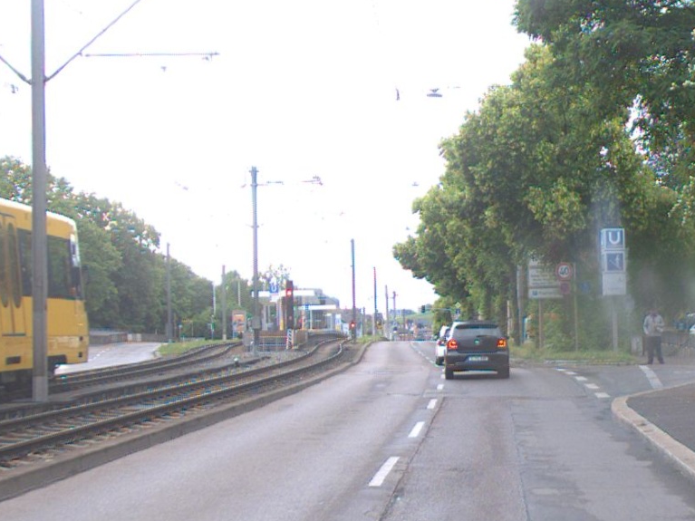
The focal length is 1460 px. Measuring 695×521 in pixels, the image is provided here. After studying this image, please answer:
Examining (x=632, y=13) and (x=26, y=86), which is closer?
(x=26, y=86)

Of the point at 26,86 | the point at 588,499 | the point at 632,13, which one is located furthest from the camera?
the point at 632,13

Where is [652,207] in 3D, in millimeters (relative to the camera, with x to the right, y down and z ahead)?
(11054, -1868, 52419)

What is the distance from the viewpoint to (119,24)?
26951 millimetres

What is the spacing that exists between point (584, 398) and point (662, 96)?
19.5 feet

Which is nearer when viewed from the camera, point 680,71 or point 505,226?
point 680,71

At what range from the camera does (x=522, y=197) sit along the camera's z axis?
5367cm

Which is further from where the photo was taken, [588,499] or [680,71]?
[680,71]

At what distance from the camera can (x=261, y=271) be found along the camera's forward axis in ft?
209

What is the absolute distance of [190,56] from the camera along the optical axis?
26.8 metres

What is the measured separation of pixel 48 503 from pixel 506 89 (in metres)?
53.9

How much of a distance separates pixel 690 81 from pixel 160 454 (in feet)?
47.1

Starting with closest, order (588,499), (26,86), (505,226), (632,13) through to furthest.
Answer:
(588,499) < (26,86) < (632,13) < (505,226)

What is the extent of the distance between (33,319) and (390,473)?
14493 millimetres

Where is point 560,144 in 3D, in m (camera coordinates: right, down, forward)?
(7.68, -4.01, 52.74)

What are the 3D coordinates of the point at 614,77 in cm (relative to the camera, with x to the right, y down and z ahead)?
(524, -344, 2846)

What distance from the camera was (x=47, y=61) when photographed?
89.0ft

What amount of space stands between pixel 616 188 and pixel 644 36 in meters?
25.4

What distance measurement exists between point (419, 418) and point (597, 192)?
2993cm

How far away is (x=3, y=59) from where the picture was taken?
27181 millimetres

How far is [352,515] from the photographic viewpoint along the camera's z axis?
12.2 m

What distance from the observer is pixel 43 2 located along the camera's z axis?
27153 millimetres

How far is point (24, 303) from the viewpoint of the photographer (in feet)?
91.3
